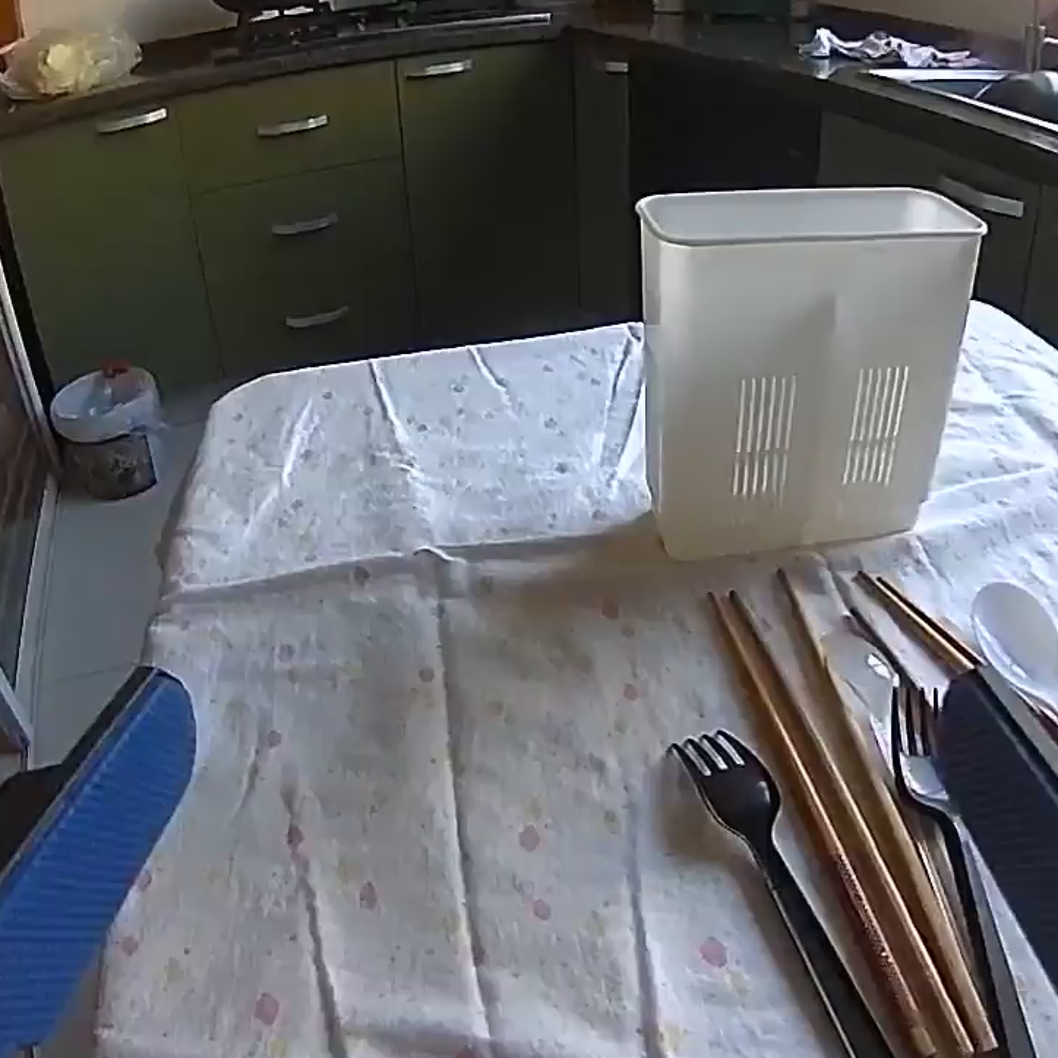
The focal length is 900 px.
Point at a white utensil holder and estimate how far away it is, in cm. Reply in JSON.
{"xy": [809, 372], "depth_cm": 36.7}
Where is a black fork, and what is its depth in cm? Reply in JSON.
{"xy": [785, 921], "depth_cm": 25.3}
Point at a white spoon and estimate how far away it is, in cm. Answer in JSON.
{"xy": [1022, 635], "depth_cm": 34.4}
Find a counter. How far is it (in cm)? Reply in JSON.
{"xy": [426, 935], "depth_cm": 25.6}
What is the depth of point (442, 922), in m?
0.26
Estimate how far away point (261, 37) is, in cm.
183.4
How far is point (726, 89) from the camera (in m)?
1.37
